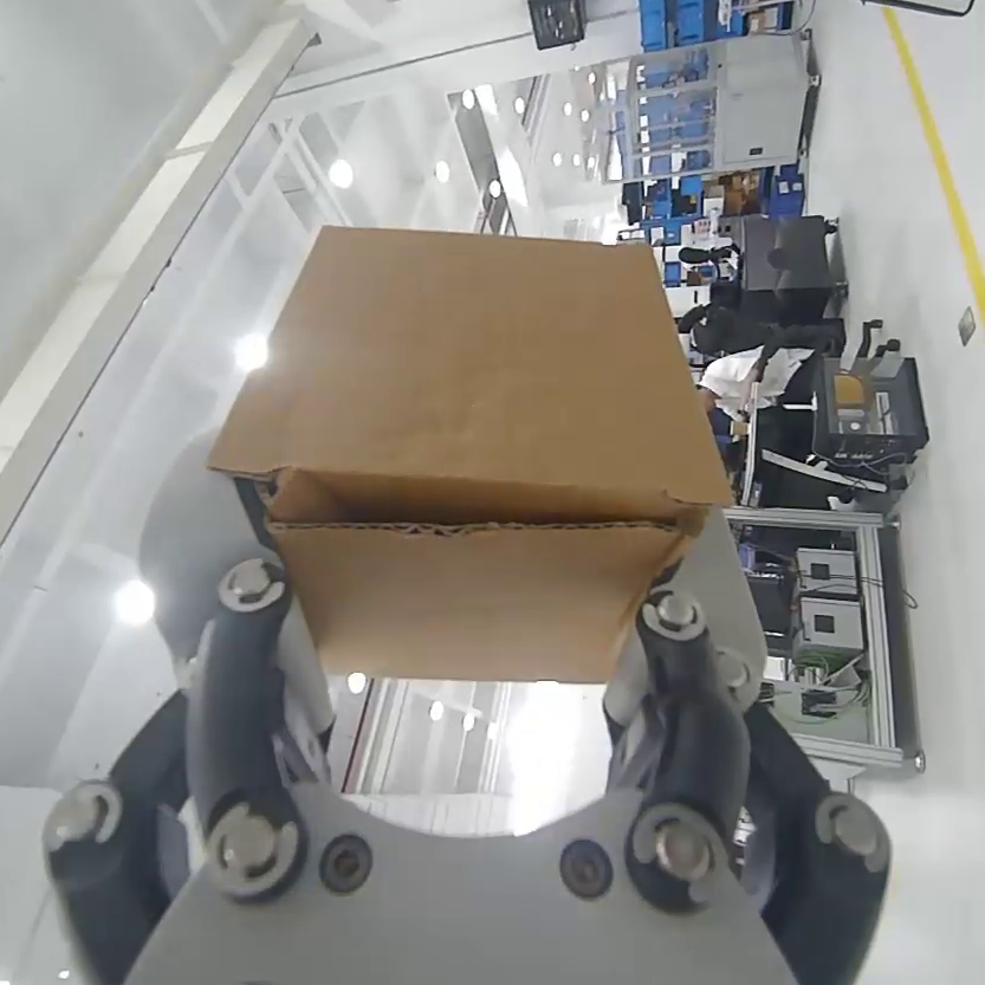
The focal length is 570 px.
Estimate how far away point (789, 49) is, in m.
4.81
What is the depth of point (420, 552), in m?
0.09
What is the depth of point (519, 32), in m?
5.96
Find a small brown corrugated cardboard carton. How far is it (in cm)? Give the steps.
Pixel: (475, 439)
Endpoints: (215, 443), (722, 471)
Size in the image = √((722 − 215)² + (471 − 443)²) = 508 px
Actual size ≈ 8.3 cm
Depth = focal length × actual size ÷ size in the image = 570 × 8.3 ÷ 508 = 9.3 cm
